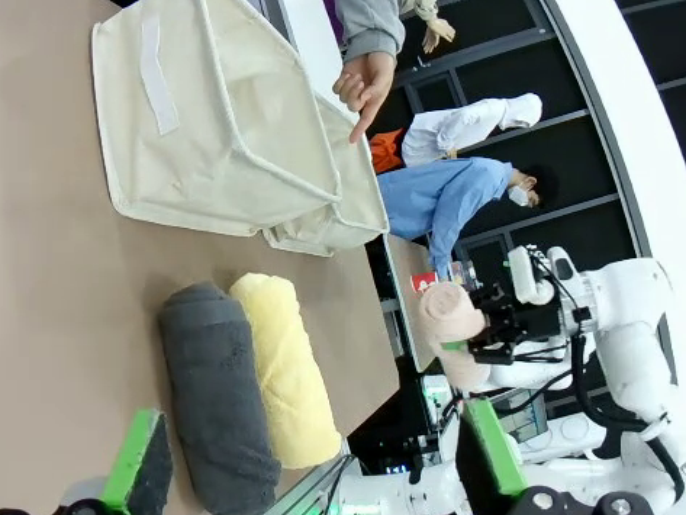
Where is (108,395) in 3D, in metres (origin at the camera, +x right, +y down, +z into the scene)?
(-0.180, 0.106, 0.368)

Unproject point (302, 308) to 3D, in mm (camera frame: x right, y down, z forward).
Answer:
(-61, 77, 793)

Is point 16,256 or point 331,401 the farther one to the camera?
point 331,401

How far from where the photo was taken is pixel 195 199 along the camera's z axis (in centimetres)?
47.1

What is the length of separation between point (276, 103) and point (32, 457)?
1.806ft

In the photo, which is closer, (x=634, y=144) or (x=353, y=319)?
(x=353, y=319)

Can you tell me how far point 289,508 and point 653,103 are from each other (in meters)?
4.050

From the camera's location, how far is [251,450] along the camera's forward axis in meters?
0.417

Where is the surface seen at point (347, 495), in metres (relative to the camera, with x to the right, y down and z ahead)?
(0.014, 0.492, 1.017)

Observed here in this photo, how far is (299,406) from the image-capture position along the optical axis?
1.799 feet

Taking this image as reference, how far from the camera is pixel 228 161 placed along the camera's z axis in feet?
1.397

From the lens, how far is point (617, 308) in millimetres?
665

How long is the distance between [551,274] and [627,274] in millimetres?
122

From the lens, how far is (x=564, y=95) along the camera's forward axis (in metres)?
3.937

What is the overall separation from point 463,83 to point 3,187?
14.074 feet

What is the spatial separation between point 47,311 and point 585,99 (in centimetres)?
437.4

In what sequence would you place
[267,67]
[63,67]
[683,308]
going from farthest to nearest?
[683,308]
[267,67]
[63,67]

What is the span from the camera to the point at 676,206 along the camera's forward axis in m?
3.480

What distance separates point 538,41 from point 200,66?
4.292 m

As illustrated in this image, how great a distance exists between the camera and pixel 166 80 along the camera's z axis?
0.433 metres

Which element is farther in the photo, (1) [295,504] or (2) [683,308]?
(2) [683,308]

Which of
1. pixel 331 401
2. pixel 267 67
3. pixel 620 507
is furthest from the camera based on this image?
pixel 331 401

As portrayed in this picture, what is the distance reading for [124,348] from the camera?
0.402 m
